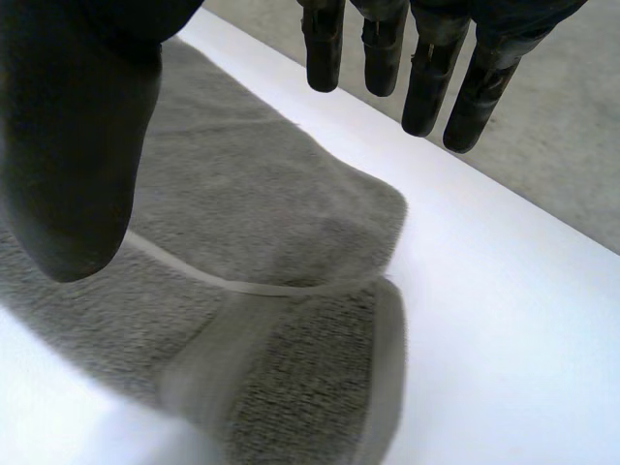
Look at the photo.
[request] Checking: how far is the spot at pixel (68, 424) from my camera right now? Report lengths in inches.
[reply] approximately 11.8 inches
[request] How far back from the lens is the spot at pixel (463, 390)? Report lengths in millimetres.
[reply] approximately 367 millimetres
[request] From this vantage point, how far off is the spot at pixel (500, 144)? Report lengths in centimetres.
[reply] approximately 60.1 centimetres
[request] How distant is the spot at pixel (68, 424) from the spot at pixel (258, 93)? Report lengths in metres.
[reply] approximately 0.512 metres
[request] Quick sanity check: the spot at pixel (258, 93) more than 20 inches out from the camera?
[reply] yes
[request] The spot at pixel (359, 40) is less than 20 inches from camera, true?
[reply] no
